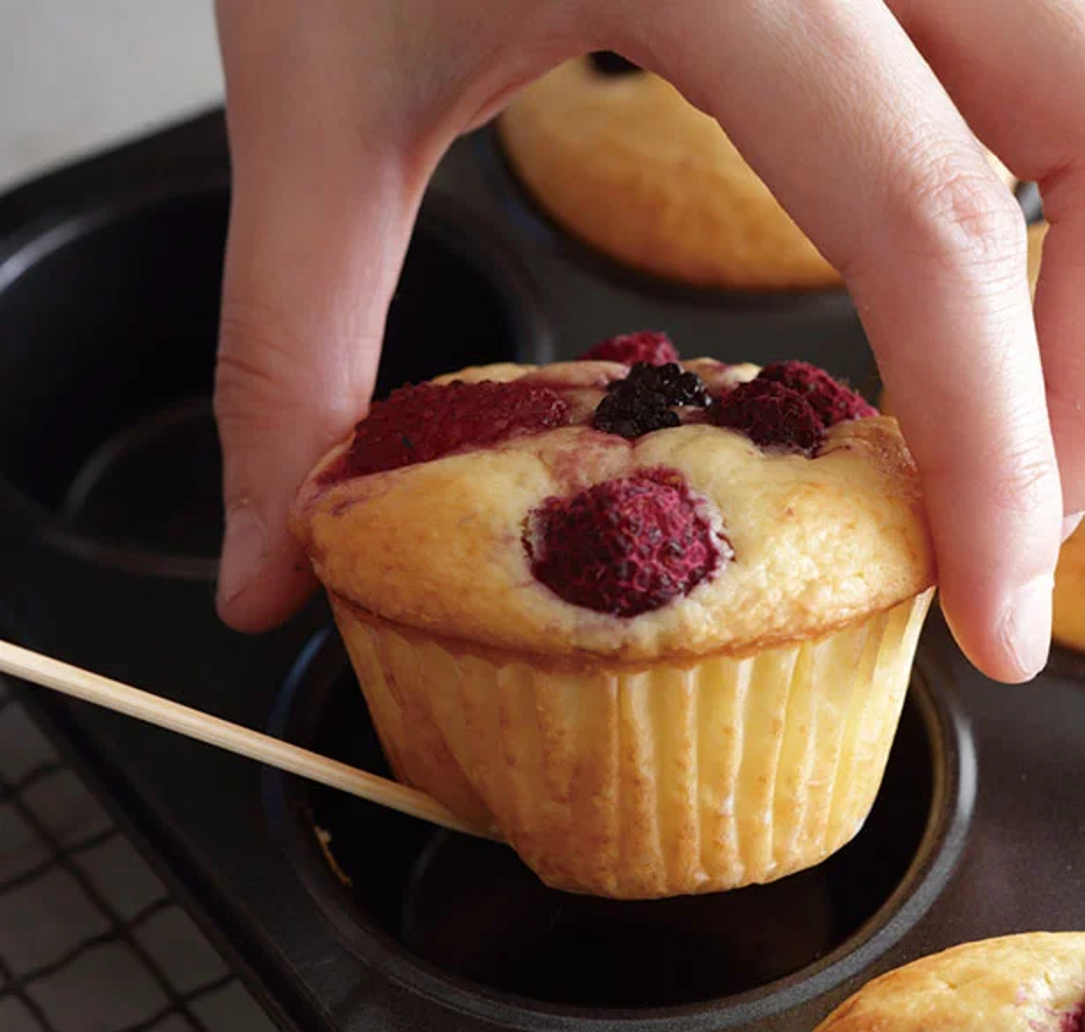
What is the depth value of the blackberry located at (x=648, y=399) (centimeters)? Looks like 25 cm.
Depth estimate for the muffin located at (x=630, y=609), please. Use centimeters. Estimated at 23 cm.
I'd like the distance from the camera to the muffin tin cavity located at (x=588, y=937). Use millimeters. 273 mm from the camera.
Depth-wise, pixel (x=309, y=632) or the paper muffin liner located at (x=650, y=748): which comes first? It looks like the paper muffin liner located at (x=650, y=748) is nearer.
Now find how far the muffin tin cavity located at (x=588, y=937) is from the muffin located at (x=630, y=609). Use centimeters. My estimate is 6 cm.
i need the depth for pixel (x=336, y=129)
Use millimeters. Looks like 276 mm.
